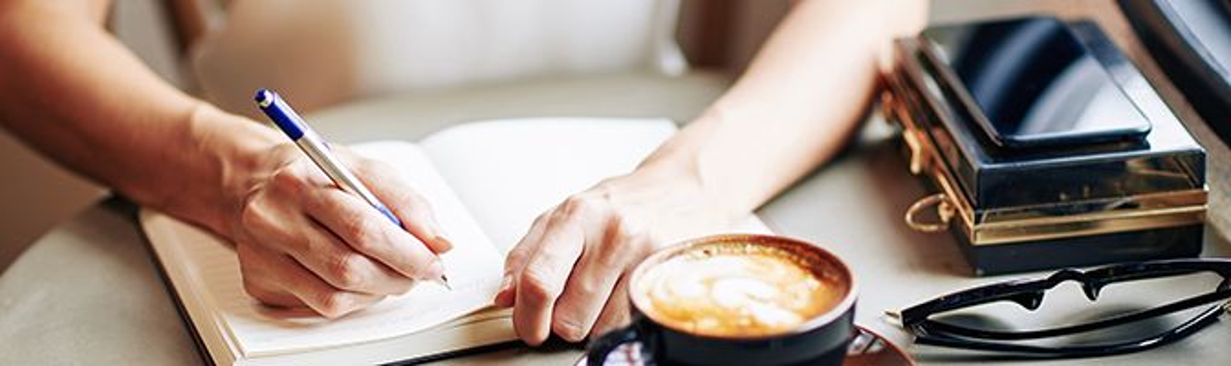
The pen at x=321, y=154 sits 3.8 ft from the camera.
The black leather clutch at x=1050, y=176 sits 4.0 ft from the camera.
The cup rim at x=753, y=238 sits 3.6 ft from the camera.
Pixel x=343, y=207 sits 3.8 ft from the camera.
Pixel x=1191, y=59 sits 4.2 ft from the camera.
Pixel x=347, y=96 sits 5.2 ft from the camera.
